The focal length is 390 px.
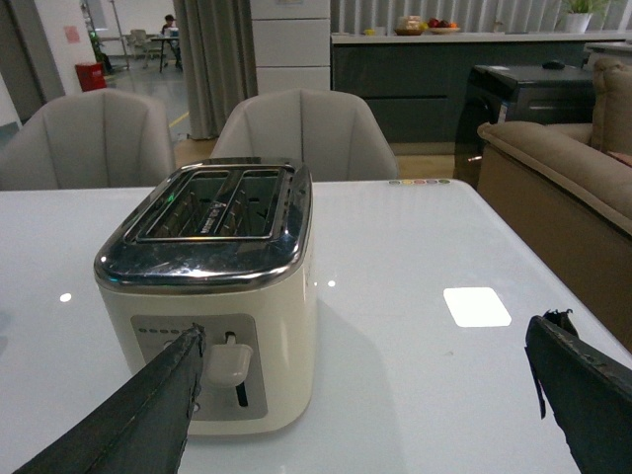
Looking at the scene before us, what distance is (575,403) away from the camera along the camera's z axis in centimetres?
8.3

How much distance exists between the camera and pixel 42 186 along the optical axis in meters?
1.05

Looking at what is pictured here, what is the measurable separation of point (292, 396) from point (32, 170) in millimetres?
1051

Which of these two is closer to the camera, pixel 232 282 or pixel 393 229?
pixel 232 282

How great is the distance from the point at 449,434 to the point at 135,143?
97.5 cm

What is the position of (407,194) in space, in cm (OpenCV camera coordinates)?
(18.6, -9.9, 82.0)

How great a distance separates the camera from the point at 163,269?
0.850ft

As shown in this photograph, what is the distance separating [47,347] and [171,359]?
1.598ft

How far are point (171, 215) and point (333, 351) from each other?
23.3 cm

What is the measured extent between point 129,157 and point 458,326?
2.994 feet

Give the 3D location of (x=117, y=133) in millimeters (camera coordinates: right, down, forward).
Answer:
(-525, -282, 1019)

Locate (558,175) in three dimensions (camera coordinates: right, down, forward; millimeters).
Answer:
(778, -215, 1261)

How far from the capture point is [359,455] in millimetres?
344

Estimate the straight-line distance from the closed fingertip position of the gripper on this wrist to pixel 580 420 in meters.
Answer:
0.05

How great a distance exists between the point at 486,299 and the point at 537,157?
108.4cm

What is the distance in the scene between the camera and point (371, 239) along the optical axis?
0.66 metres

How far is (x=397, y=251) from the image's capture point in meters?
0.63

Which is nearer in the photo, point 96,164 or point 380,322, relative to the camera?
point 380,322

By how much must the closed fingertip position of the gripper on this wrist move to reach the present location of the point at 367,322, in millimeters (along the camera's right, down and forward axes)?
(55, 78, 391)

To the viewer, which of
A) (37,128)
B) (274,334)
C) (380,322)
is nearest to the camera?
(274,334)

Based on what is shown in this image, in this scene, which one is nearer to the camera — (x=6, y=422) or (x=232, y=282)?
(x=232, y=282)

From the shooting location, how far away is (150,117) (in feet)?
3.29

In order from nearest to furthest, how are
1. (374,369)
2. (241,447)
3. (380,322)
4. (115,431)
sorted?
(115,431)
(241,447)
(374,369)
(380,322)

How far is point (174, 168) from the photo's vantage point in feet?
3.23

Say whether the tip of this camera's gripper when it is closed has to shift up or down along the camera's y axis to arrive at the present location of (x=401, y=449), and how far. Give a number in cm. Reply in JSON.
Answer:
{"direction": "down", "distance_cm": 16.3}

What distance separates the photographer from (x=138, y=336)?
27.4 cm

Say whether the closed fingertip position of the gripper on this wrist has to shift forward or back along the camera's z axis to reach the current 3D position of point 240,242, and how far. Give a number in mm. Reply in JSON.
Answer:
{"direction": "forward", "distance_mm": 184}
